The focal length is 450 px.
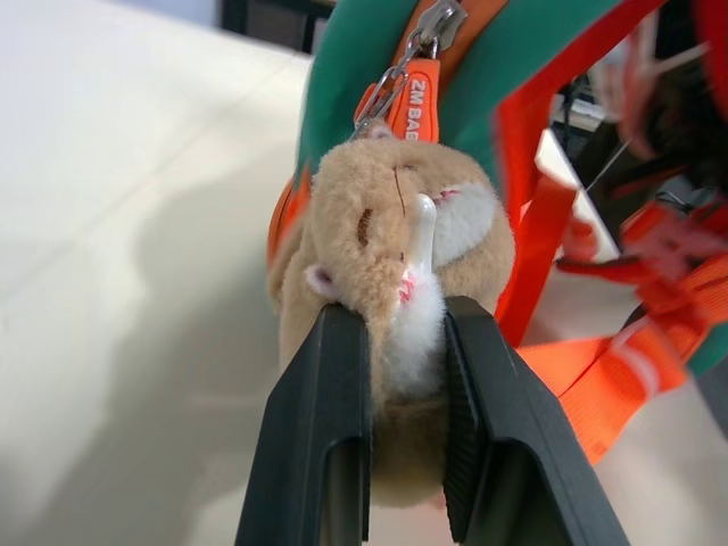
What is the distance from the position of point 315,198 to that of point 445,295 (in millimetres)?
33

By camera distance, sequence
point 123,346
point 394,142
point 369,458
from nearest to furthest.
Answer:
point 369,458
point 394,142
point 123,346

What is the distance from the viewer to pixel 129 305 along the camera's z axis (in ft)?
0.78

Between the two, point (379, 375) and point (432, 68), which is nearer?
point (379, 375)

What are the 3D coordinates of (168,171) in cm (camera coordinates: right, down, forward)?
(-14.3, -7.7, 32.9)

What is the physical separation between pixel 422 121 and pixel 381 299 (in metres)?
0.06

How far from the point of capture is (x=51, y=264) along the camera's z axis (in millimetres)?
242

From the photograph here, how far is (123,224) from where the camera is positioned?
278mm

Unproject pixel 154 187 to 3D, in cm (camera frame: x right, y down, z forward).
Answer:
(-14.6, -6.1, 31.1)

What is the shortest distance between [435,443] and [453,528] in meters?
0.01

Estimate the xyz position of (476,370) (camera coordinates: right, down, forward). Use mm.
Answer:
(17, 14, 67)

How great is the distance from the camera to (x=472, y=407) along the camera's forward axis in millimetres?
63

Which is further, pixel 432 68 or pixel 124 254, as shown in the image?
pixel 124 254

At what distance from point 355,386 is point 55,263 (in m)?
0.25

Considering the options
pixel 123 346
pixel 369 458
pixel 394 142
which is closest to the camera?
pixel 369 458

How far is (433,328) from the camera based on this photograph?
0.08 m

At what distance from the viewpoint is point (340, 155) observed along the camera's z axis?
96 mm

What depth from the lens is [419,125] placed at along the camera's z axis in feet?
0.39

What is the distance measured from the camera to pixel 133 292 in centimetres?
24.3

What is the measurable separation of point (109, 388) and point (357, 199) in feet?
0.57

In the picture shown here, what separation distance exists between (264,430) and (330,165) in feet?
0.18

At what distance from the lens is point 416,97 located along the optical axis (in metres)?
0.12

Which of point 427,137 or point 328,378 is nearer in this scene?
point 328,378
